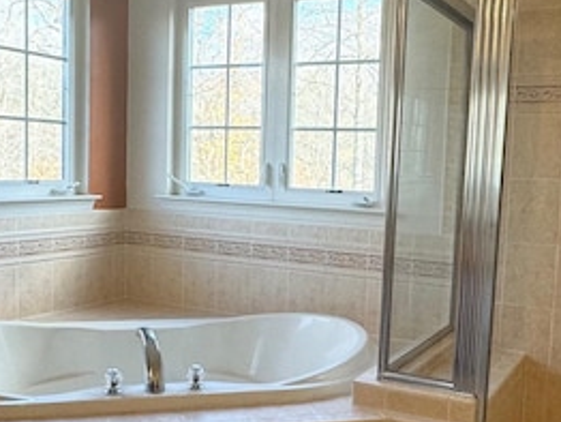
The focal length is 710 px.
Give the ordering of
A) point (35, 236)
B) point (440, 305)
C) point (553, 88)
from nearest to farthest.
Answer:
point (440, 305)
point (553, 88)
point (35, 236)

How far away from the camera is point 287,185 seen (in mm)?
3224

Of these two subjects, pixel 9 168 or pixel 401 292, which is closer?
pixel 401 292

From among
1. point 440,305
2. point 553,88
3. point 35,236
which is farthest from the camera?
point 35,236

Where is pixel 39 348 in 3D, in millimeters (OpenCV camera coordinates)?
(-960, 553, 2884)

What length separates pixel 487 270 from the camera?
200 centimetres

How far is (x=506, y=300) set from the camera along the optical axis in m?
2.74

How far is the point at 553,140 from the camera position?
265 centimetres

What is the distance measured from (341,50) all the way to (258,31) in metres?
0.44

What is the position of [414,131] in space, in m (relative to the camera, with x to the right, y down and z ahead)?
(0.41, -0.24, 2.19)

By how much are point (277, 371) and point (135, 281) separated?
0.99 metres

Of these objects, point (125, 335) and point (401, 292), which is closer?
point (401, 292)

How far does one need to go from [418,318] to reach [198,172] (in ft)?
5.26

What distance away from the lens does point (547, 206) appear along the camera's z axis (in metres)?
2.66

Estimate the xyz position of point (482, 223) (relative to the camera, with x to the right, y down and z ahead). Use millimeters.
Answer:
(573, 38, 1990)

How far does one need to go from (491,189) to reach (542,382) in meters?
1.09

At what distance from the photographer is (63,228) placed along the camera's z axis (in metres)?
3.31

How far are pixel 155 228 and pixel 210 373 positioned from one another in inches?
33.6

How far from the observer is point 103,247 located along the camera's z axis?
3527 millimetres

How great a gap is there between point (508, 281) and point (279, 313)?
3.21 ft

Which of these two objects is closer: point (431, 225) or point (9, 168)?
point (431, 225)

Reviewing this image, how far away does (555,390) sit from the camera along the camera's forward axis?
2656 millimetres

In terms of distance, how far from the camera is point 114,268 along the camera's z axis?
3.58 m
